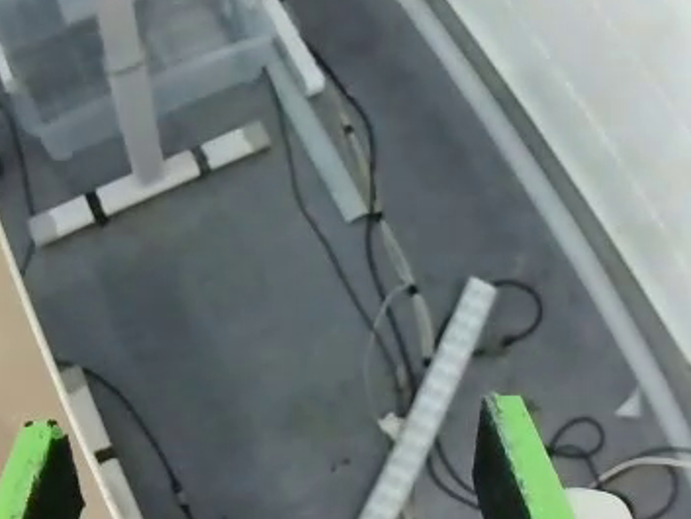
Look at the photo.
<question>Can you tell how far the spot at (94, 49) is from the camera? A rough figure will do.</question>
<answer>142 centimeters.</answer>
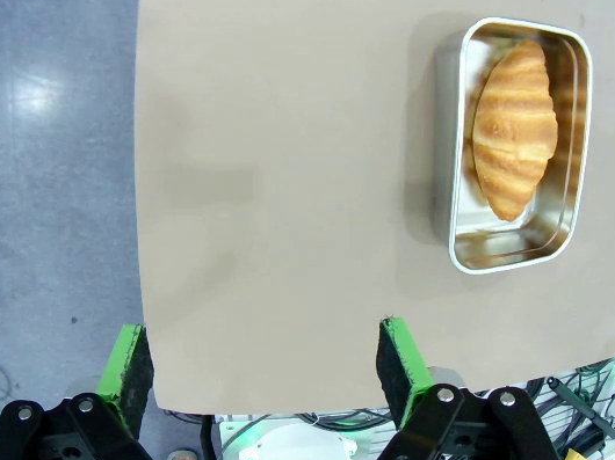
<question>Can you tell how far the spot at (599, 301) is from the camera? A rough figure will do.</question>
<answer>44 centimeters.</answer>
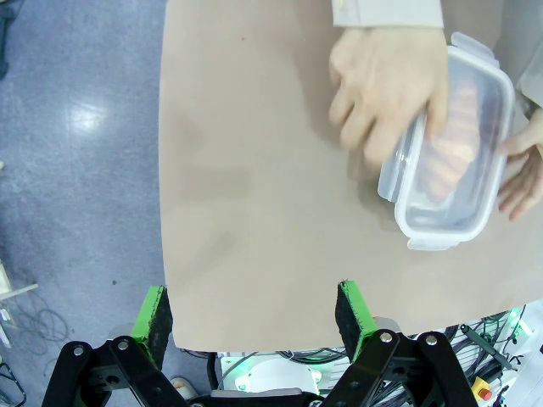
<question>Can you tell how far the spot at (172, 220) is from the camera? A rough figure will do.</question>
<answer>32 centimeters.</answer>
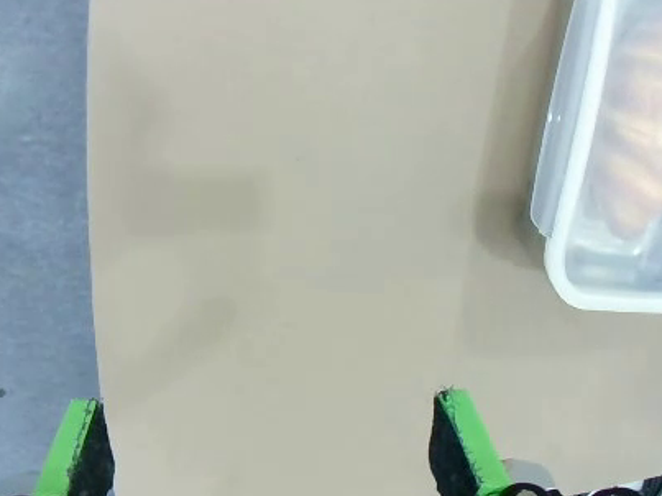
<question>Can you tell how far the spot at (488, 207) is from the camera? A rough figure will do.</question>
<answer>34 centimeters.</answer>
